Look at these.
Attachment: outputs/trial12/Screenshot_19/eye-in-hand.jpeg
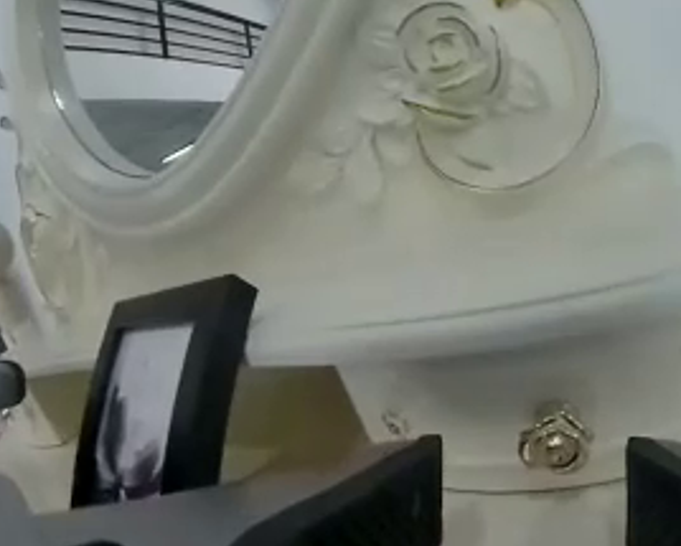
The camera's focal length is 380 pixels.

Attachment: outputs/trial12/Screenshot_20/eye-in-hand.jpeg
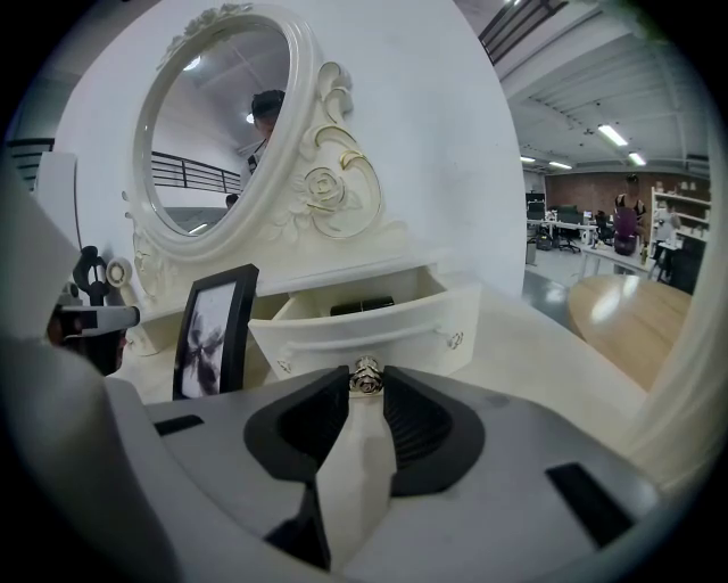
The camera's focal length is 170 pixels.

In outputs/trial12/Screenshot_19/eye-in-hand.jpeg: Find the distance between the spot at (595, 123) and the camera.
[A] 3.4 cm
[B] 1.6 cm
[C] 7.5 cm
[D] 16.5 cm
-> [D]
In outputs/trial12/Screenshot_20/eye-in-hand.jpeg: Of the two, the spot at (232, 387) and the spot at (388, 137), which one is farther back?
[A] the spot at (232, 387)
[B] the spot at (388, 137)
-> [B]
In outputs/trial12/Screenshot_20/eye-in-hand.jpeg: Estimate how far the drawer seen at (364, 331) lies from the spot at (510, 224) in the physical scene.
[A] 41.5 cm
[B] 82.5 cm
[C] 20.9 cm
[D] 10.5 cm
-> [A]
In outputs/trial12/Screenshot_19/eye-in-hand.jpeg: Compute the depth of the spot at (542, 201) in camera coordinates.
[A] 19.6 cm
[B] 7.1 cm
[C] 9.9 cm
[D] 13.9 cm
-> [A]
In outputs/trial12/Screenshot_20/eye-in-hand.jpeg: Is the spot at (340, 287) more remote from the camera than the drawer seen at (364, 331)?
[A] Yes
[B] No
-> [A]
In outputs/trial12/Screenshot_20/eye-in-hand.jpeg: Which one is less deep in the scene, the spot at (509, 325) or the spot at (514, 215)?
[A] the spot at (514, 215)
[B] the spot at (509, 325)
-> [B]
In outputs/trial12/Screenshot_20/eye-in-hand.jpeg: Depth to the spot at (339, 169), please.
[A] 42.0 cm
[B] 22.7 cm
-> [B]
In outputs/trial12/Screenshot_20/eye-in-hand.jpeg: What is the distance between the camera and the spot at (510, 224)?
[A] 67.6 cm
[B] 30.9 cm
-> [B]
